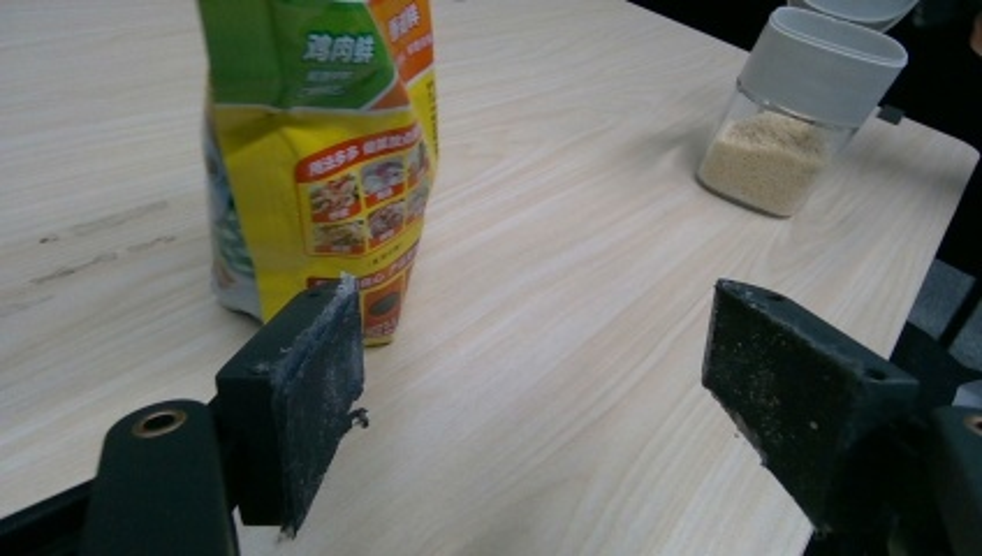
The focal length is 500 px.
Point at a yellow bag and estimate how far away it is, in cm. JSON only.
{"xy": [323, 98], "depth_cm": 11.3}
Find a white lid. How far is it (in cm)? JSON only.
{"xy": [823, 66], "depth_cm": 26.4}
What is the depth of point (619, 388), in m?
0.208
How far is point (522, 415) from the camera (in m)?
0.191
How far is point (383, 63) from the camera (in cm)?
11.7
